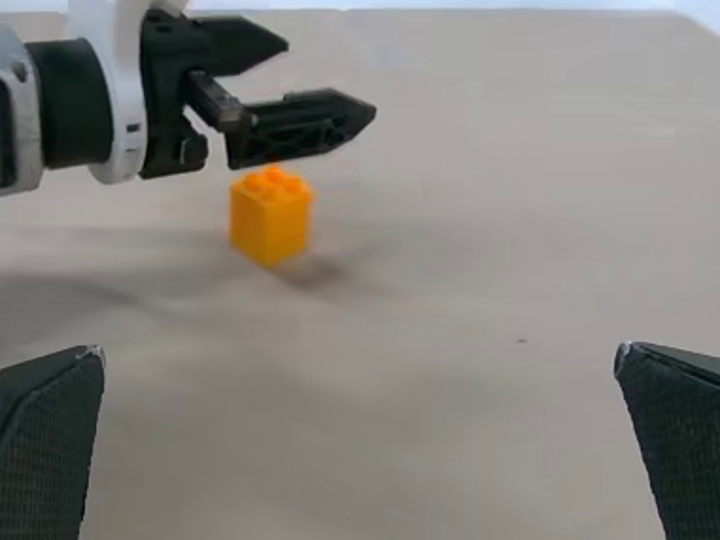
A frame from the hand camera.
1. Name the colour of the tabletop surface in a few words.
Light greyish beige
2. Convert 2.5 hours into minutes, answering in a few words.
150 minutes
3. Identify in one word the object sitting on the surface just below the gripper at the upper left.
Block
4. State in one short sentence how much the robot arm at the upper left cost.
The photo can't show what the robot arm cost.
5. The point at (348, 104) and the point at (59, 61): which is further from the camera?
point at (348, 104)
